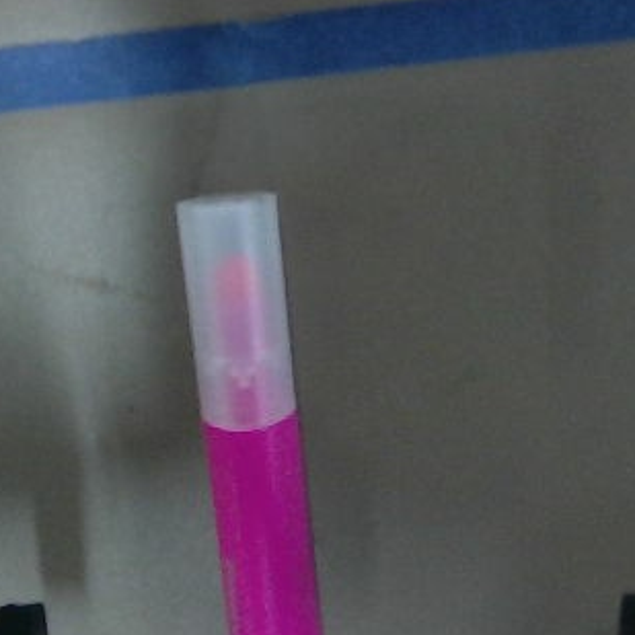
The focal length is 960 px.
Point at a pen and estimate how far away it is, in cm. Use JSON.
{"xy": [229, 231], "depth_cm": 14.7}
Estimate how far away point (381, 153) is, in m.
0.154
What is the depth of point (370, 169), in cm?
15.5
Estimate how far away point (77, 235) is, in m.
0.158
